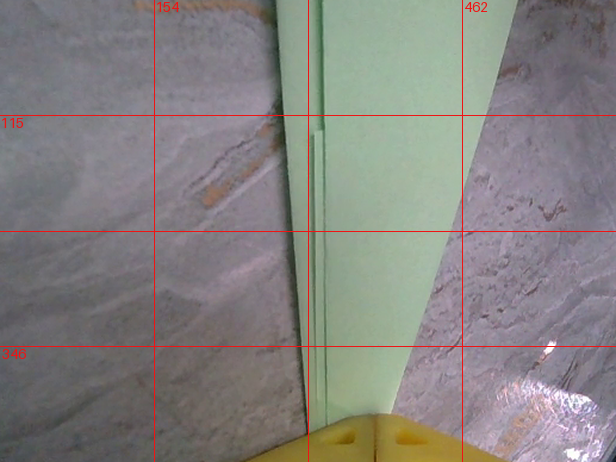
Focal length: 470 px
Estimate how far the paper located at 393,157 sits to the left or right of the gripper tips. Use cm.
right 0.3cm
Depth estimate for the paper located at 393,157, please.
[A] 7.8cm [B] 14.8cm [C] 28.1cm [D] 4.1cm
A
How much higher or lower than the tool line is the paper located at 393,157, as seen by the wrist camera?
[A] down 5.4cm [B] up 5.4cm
B
